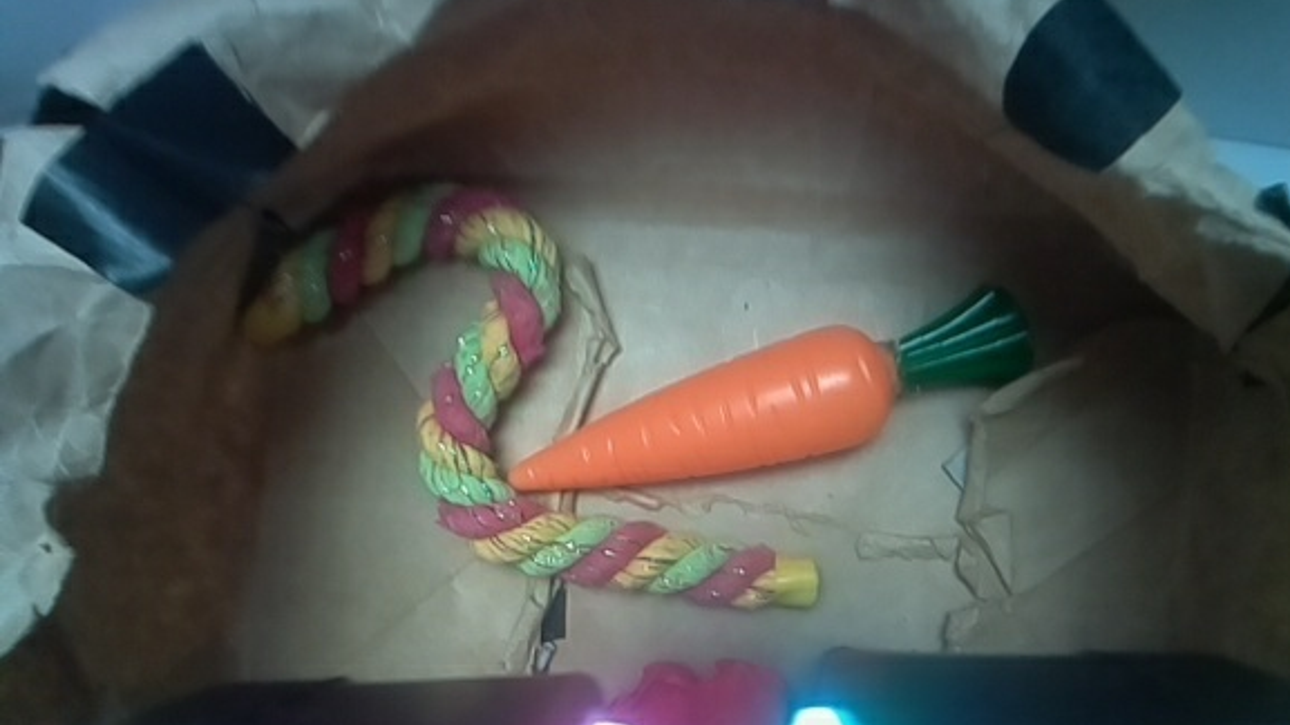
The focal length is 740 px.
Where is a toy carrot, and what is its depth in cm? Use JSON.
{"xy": [812, 394], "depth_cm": 16.8}
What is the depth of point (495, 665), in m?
0.20
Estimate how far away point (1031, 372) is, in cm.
16.6
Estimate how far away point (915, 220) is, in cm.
18.2
